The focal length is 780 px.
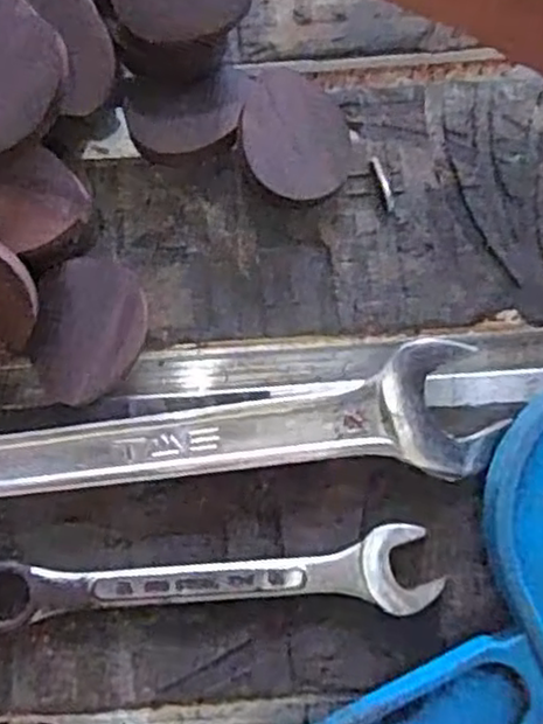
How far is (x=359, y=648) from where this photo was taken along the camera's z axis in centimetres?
23.8

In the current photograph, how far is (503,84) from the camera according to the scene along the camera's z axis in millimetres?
265

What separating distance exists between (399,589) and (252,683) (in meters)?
0.05

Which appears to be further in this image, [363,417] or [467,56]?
[467,56]

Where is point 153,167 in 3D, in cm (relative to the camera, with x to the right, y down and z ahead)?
(-3.9, -6.5, 25.4)

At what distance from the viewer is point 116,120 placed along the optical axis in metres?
0.26

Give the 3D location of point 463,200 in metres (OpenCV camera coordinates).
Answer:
(0.063, -0.054, 0.259)

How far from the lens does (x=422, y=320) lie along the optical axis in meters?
0.25

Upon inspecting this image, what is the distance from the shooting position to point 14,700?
9.14 inches

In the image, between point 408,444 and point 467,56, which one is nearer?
point 408,444

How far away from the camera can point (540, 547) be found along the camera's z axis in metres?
0.23

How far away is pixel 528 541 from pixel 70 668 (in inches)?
5.23

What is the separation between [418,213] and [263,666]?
0.14m

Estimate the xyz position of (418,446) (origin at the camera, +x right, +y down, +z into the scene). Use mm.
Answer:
(43, 24, 240)

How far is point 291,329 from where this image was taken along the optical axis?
0.25 m

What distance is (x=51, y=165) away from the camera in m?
0.22

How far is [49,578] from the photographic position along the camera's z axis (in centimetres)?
23.2

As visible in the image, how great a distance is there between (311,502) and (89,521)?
6.7cm

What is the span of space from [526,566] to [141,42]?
19.0cm

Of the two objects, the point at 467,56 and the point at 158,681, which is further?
the point at 467,56

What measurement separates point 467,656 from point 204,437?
91 mm
